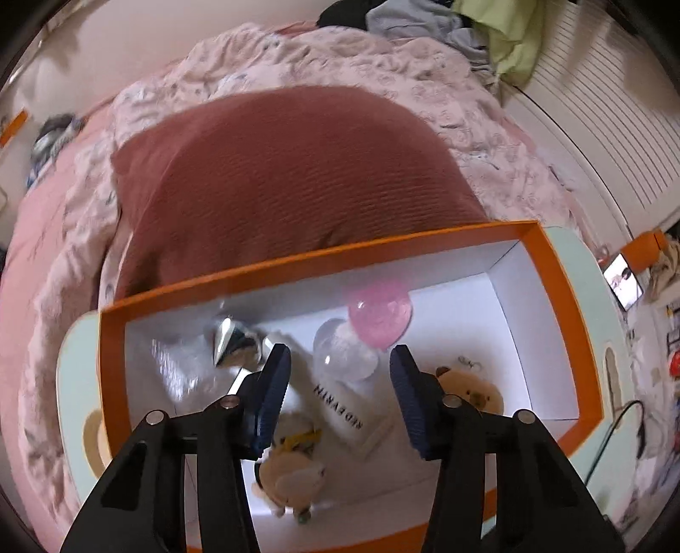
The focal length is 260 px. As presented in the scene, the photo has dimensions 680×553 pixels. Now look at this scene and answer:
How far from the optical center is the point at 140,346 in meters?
0.110

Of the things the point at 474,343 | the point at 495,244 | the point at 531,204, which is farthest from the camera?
the point at 531,204

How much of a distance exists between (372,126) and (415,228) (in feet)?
0.251

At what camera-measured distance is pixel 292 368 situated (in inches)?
5.68

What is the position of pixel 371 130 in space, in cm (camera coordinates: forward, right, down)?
(15.2, 2.2, -10.3)

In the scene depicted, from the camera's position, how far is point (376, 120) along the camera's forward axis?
0.157 metres

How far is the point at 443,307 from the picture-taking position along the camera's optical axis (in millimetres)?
164

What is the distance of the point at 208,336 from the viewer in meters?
0.127

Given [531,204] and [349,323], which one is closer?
[349,323]

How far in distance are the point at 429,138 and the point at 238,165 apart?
14.5 centimetres

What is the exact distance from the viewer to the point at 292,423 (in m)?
0.129

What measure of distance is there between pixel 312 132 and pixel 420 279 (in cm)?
11.4

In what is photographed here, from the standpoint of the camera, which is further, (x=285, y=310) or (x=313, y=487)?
(x=285, y=310)

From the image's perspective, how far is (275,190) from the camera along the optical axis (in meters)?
0.145

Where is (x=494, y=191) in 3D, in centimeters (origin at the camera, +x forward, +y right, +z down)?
(35.0, 25.2, -15.2)

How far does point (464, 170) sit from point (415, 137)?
0.236 metres

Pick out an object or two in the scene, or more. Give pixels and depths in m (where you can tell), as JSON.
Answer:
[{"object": "bear plush", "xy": [472, 391], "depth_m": 0.120}, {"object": "pink ball", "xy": [381, 315], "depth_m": 0.154}, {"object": "clear ball", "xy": [344, 349]}, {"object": "orange box", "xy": [324, 255], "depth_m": 0.105}, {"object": "maroon pillow", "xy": [289, 170], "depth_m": 0.144}, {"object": "white tube", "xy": [340, 409], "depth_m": 0.134}]

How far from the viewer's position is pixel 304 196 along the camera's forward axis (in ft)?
0.484
